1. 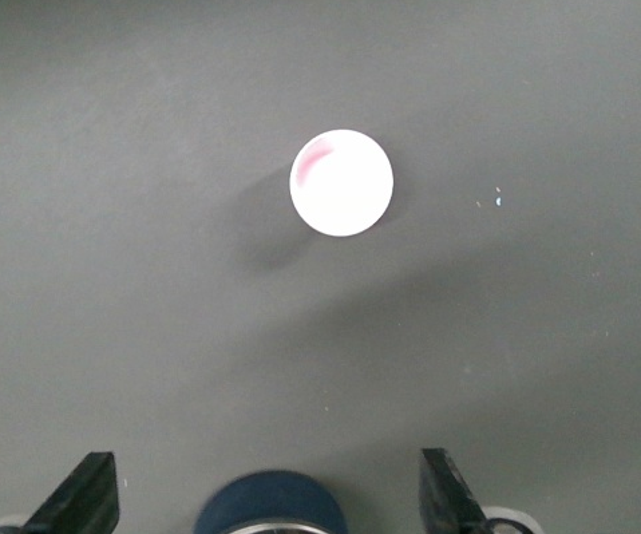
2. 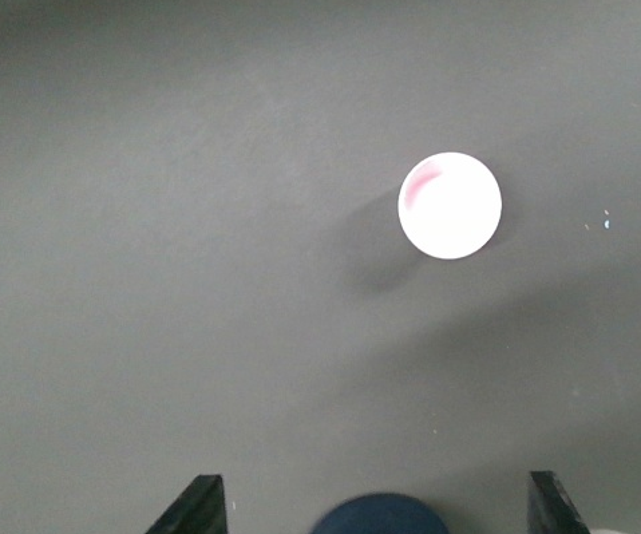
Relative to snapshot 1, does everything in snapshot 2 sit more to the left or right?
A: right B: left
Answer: A
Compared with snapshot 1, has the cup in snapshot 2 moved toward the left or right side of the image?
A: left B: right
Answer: B
